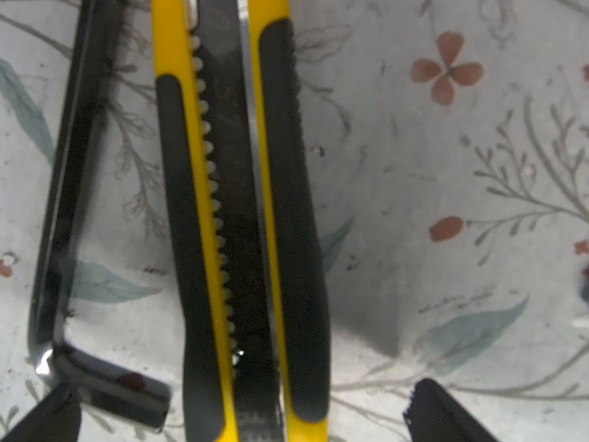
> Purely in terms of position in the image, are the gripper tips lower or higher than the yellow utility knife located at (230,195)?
Lower.
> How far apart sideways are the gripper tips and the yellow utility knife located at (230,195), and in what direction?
0.2 cm to the left.
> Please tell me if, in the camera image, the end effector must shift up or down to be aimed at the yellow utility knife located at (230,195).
Up.
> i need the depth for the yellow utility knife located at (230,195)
Approximately 8.6 cm.
